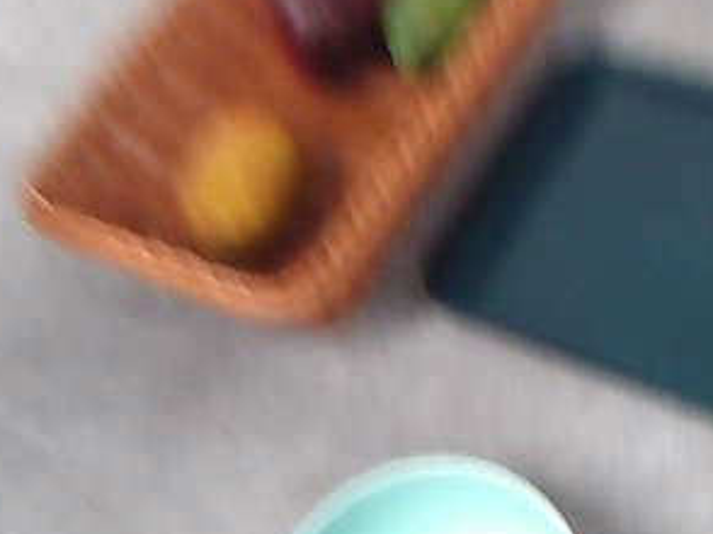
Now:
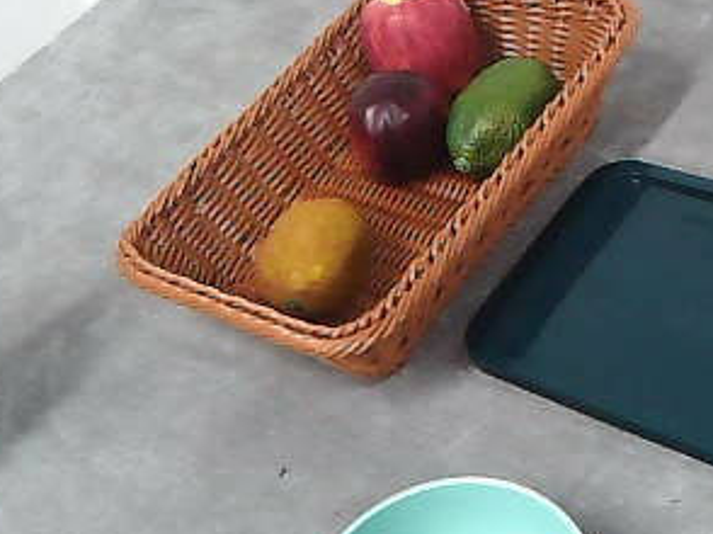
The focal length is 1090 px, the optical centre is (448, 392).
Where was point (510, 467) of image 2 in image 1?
[481, 430]
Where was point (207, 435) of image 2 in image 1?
[145, 401]
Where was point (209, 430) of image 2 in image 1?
[147, 395]
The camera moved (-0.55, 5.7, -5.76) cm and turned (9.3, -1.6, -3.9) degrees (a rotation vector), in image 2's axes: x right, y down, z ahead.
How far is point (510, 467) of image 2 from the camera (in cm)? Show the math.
Match in image 1: (481, 430)
Lens distortion: small
Without the rotation = (481, 430) rotated by (-9.3, 1.6, 3.9) degrees = (504, 613)
Parallax in y = 613 - 467 = 146 px
Pixels from centre = 613 - 392 = 221 px
Depth = (focal length * move down - pixels from centre * move ahead) / parallax = (1090 * 5.7 - 221 * (-5.76)) / 146 = (6213 - (-1272.96)) / 146 = 7485.96 / 146 = 51.3 cm
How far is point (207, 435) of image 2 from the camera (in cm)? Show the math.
Match in image 1: (145, 401)
Lens distortion: small
Without the rotation = (145, 401) rotated by (-9.3, 1.6, 3.9) degrees = (168, 559)
Parallax in y = 559 - 435 = 124 px
Pixels from centre = 559 - 392 = 167 px
Depth = (focal length * move down - pixels from centre * move ahead) / parallax = (1090 * 5.7 - 167 * (-5.76)) / 124 = (6213 - (-961.92)) / 124 = 7174.92 / 124 = 57.9 cm
